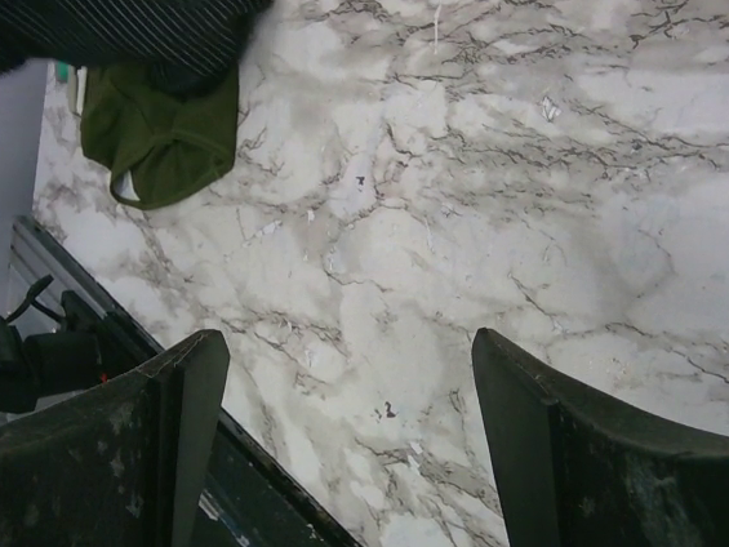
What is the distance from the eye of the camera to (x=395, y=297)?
291 millimetres

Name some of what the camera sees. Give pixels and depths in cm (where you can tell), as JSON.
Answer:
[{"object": "small teal block", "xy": [63, 72]}, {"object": "striped underwear", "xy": [107, 8], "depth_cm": 31.4}]

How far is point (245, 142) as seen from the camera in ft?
1.219

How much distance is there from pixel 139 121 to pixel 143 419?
42.1cm

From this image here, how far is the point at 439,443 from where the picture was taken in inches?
10.90

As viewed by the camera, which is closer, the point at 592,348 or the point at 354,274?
the point at 592,348

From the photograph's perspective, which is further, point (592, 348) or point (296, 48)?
point (296, 48)

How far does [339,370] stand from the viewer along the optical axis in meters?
0.322

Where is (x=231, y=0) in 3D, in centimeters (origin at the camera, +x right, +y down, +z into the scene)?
(-8.7, -17.8, 32.8)

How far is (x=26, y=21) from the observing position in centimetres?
31.8

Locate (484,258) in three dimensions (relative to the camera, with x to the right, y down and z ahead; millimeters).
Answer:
(61, -7, 255)

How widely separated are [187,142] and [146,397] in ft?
1.139

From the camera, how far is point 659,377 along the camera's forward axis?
0.207 m

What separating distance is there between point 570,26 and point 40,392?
518 mm

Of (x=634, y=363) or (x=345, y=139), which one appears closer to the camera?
(x=634, y=363)

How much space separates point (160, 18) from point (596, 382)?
335mm

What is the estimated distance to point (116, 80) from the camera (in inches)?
17.19

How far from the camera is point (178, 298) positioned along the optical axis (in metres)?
0.438
